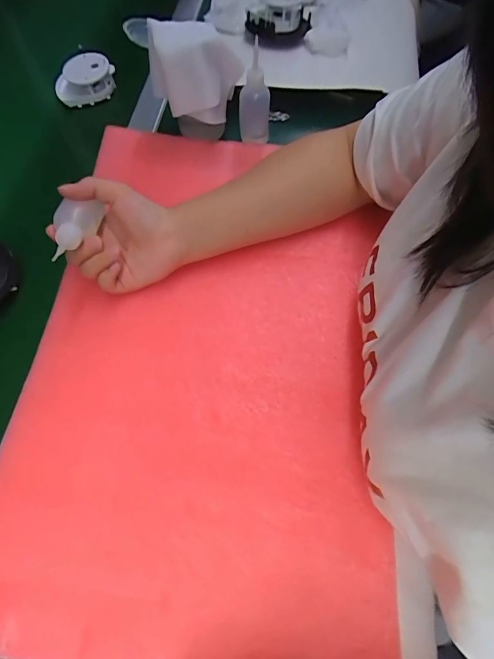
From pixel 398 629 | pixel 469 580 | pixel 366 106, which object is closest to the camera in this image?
pixel 469 580

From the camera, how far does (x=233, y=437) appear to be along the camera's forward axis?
1.064 ft

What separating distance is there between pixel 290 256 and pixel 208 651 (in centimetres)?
35.1

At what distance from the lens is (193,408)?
33.7cm

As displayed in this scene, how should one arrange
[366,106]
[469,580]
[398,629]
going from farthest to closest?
[366,106]
[398,629]
[469,580]

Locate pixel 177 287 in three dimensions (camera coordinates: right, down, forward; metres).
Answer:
(-0.071, -0.043, 0.376)

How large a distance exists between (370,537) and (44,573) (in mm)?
259

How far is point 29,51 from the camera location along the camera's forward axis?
578mm

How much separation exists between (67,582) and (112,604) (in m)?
0.040

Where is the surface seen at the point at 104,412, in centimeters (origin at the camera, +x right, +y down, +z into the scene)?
(-12.9, 7.5, 33.0)

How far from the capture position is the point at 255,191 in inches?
14.41

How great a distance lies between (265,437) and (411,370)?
142mm

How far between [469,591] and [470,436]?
0.078m

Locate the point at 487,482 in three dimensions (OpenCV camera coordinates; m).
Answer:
(0.121, 0.077, 0.184)

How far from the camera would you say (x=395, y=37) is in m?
0.568

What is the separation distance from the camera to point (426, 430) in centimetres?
22.2

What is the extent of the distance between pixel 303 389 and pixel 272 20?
52.3 centimetres

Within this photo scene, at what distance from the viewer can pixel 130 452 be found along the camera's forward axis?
1.040 feet

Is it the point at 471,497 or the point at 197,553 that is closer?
the point at 471,497

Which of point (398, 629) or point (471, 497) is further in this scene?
point (398, 629)

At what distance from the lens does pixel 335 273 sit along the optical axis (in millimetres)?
393

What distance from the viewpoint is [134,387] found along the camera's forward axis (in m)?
0.340

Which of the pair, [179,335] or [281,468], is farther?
[179,335]
